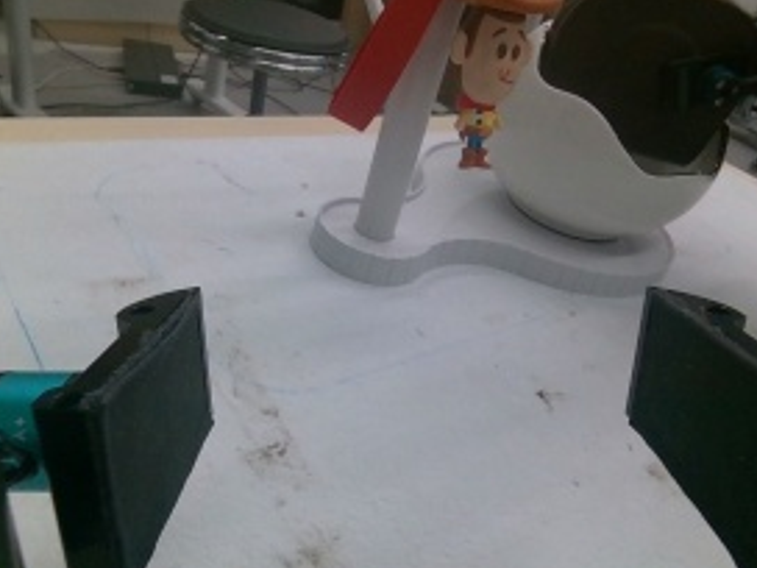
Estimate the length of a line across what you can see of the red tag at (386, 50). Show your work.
True size ≈ 1.7 cm
Edges: (368, 40), (406, 62)
Size in the image = √((406 - 368)² + (62 - 40)²) = 44 px
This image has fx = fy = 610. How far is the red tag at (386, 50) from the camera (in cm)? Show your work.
Distance = focal length × true size / size in the image = 610 × 1.7 / 44 = 23.6 cm
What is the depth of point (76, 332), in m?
0.215
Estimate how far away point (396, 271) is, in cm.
28.9
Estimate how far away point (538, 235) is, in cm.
34.6
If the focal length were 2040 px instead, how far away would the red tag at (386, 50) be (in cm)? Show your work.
Distance = focal length × true size / size in the image = 2040 × 1.7 / 44 = 78.8 cm
